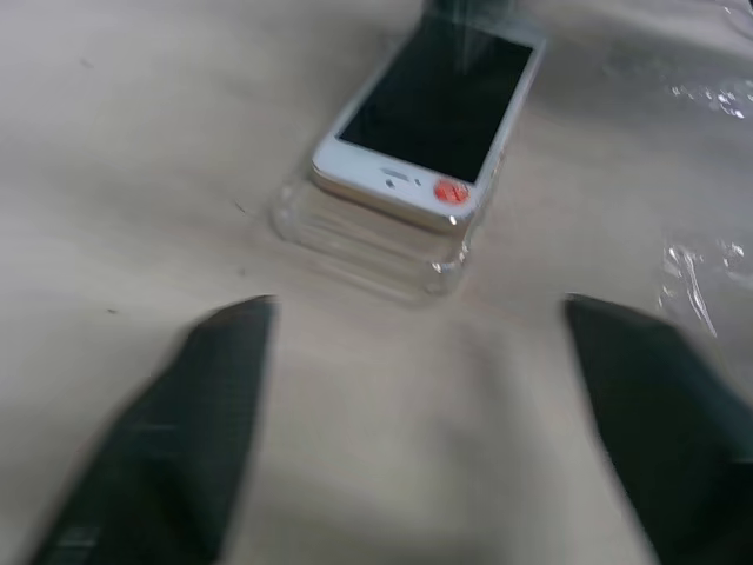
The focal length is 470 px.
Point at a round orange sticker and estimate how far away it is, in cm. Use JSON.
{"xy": [448, 191], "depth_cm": 13.9}
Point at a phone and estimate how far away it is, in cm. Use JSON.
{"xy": [412, 152], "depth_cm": 14.8}
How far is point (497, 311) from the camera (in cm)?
12.6
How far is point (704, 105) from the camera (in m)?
0.204
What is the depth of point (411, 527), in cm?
8.9
